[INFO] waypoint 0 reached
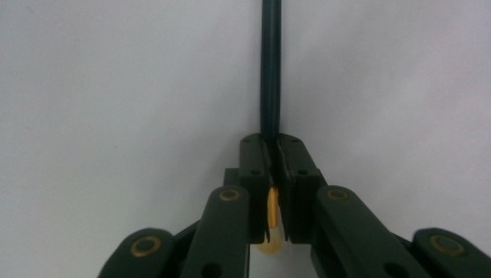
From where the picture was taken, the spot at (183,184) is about 0.11 m away.
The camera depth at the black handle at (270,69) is 0.09 m.
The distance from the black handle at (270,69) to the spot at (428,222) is 0.10 m.
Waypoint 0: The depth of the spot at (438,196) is 0.12 m.
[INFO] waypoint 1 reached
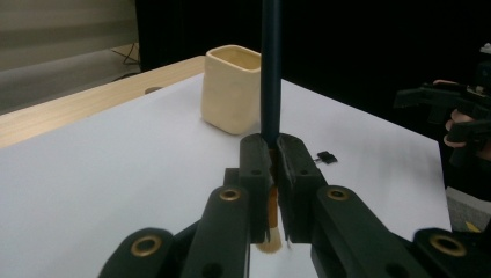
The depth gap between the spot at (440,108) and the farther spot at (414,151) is 0.11 m.
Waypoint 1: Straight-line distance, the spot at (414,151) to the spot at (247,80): 0.36 m.
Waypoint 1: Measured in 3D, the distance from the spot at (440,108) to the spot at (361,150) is 0.13 m.
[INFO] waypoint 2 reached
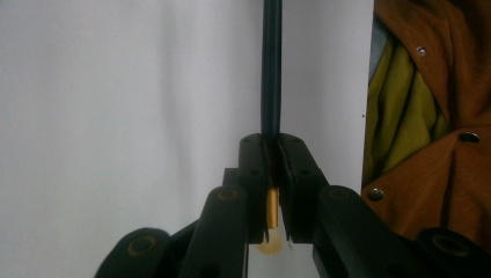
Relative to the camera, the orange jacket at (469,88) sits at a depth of 0.22 m.
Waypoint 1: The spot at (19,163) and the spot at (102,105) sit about 0.17 m from each other.
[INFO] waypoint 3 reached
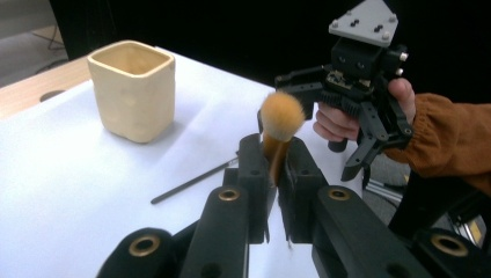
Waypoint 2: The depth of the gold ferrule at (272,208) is 0.09 m.
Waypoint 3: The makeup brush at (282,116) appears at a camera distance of 0.07 m.
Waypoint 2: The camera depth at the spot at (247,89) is 0.17 m.
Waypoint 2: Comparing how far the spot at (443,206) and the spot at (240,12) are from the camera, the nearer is the spot at (240,12).
